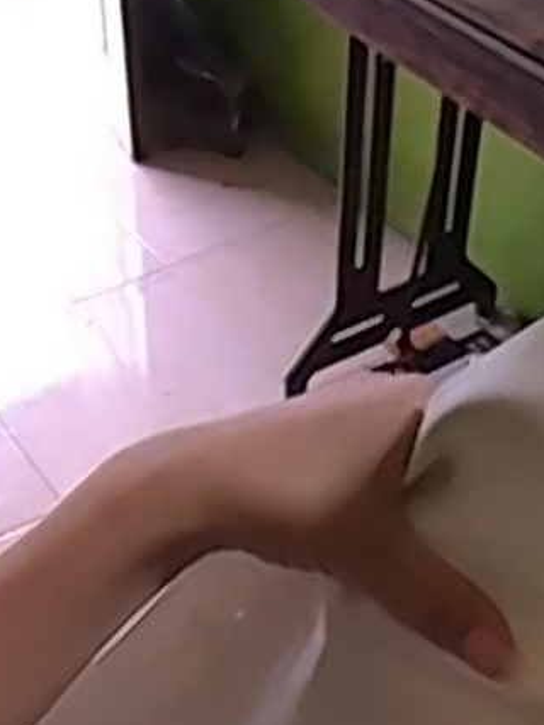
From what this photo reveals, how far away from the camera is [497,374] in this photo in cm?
38.3

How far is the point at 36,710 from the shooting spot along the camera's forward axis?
1.261ft

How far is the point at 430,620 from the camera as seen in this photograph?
1.287ft

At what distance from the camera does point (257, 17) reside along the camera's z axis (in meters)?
2.213

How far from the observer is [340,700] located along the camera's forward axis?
424 millimetres

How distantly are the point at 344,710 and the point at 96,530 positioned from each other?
10.7 cm

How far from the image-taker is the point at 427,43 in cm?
131.3

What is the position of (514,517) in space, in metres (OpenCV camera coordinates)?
(0.070, 0.045, 0.381)

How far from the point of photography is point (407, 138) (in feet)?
5.694

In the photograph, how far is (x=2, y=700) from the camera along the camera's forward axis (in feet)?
1.241

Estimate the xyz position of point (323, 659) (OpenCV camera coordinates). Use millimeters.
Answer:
(17, 97, 428)

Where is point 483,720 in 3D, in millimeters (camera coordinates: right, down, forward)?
(62, 105, 385)

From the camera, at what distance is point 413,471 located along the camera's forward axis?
0.402 meters
